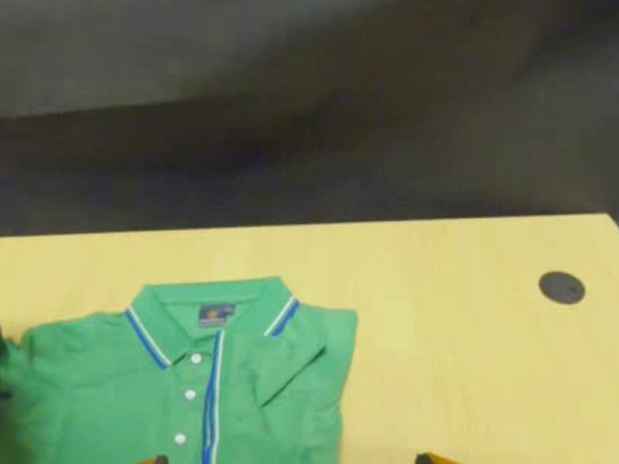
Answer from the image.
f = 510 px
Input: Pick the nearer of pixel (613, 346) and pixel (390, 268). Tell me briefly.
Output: Should be pixel (613, 346).
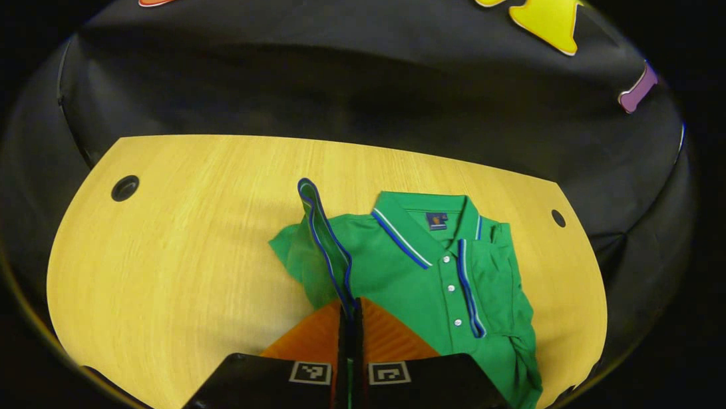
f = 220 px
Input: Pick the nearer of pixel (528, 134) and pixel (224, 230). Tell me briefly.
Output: Should be pixel (224, 230).
